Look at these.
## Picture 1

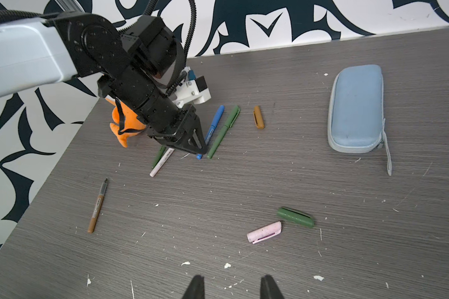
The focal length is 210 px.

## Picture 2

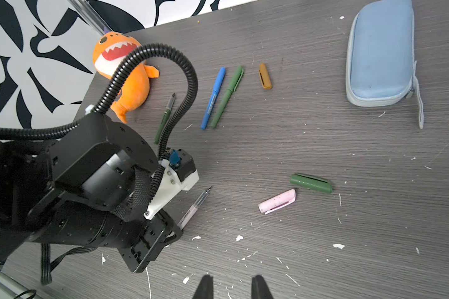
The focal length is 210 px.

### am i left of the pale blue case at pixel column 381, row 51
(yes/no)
yes

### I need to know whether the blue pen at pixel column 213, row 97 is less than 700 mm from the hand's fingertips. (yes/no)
yes

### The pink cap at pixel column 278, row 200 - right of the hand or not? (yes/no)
yes

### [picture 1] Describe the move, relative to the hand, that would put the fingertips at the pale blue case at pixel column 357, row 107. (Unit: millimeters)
right 216 / up 7 / forward 298

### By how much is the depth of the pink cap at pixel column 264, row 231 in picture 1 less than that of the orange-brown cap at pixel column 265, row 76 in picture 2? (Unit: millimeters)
67

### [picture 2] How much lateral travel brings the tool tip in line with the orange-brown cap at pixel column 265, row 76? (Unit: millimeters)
right 65

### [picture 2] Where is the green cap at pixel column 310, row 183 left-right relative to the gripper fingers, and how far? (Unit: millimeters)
right 114

